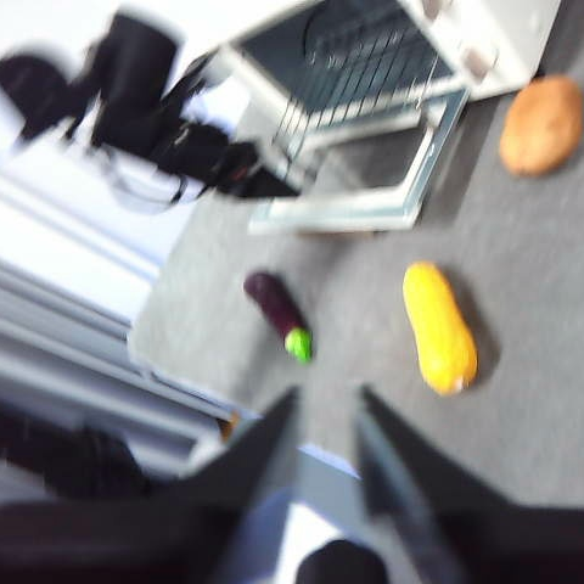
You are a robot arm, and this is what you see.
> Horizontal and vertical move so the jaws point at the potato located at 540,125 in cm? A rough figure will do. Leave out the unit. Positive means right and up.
[17, 3]
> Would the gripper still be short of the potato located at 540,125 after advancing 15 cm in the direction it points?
yes
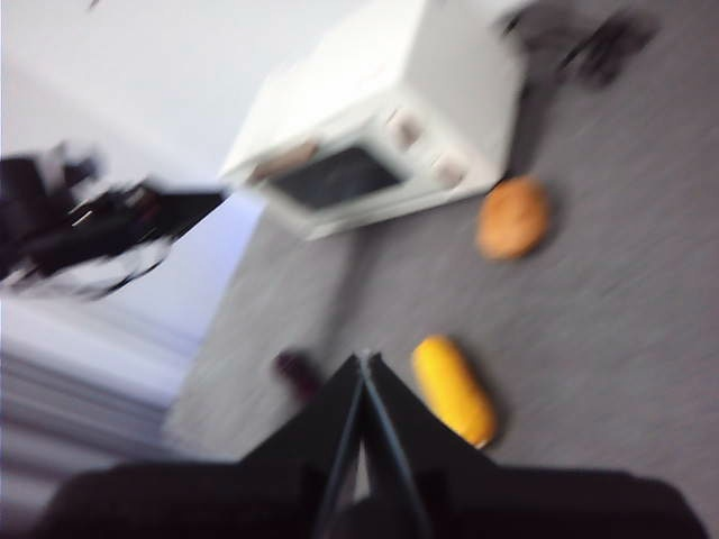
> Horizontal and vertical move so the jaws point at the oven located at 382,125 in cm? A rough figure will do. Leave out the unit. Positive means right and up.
[2, 2]
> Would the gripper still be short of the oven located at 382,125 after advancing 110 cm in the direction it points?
no
